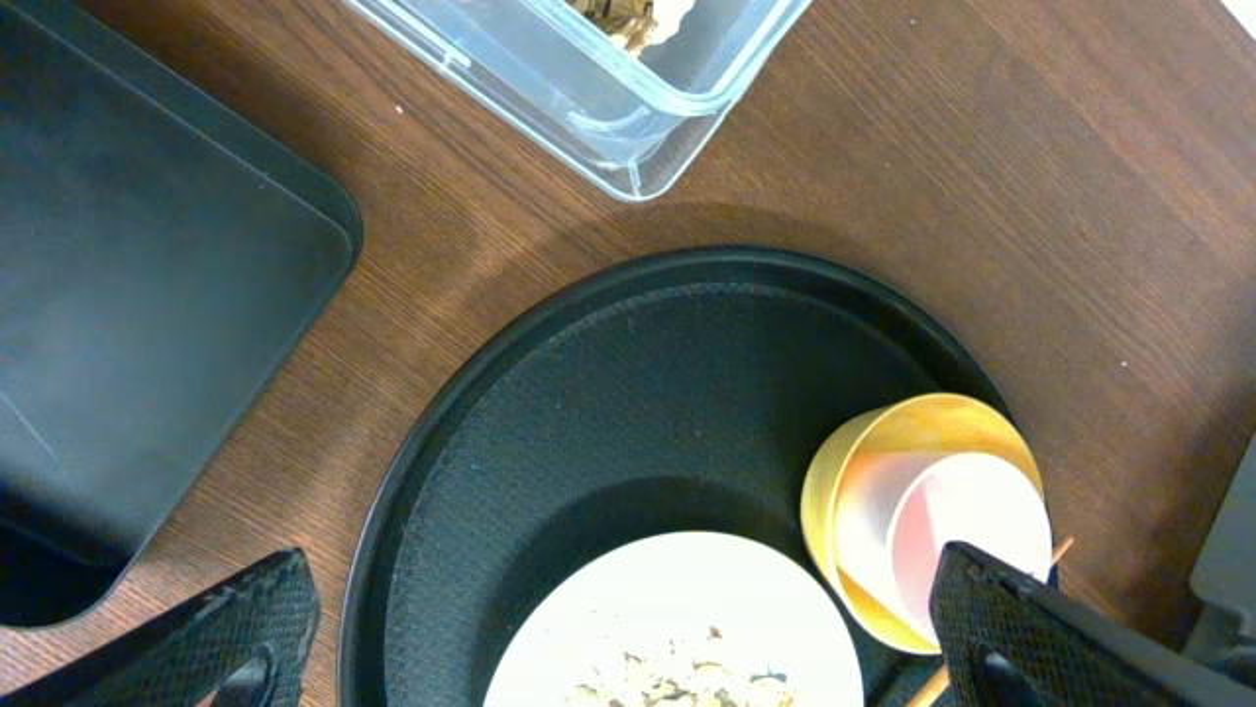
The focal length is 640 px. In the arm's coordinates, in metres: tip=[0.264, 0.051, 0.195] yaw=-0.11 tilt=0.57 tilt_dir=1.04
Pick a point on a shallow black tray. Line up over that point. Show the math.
Shallow black tray: at (181, 236)
Going straight down, the gripper lands at: (512, 453)
Offset right in the picture ~ -0.138 m
Offset up in the picture ~ 0.090 m
Picture right, in the arm's axes = (cos(yaw), sin(yaw)) = (cos(-0.11), sin(-0.11)) = (0.994, -0.110)
Picture up, in the arm's axes = (-sin(yaw), cos(yaw)) = (0.110, 0.994)
Move = offset right * picture right + offset up * picture up = -0.138 * (0.994, -0.110) + 0.090 * (0.110, 0.994) = (-0.127, 0.105) m
Goal = tip + move = (0.264, 0.051) + (-0.127, 0.105) = (0.137, 0.156) m
Distance to move = sqrt((-0.127)**2 + 0.105**2) = 0.165 m
Lined up to begin with (within 0.02 m)? 0.165 >= 0.02, so no
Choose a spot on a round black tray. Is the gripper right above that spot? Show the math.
Round black tray: at (634, 419)
Going straight down, the gripper lands at: (512, 453)
Offset right in the picture ~ 0.058 m
Offset up in the picture ~ 0.015 m
Picture right, in the arm's axes = (cos(yaw), sin(yaw)) = (cos(-0.11), sin(-0.11)) = (0.994, -0.110)
Picture up, in the arm's axes = (-sin(yaw), cos(yaw)) = (0.110, 0.994)
Move = offset right * picture right + offset up * picture up = 0.058 * (0.994, -0.110) + 0.015 * (0.110, 0.994) = (0.059, 0.009) m
Goal = tip + move = (0.264, 0.051) + (0.059, 0.009) = (0.323, 0.060) m
Distance to move = sqrt(0.059**2 + 0.009**2) = 0.060 m
Lined up (within 0.02 m)? 0.060 >= 0.02, so no
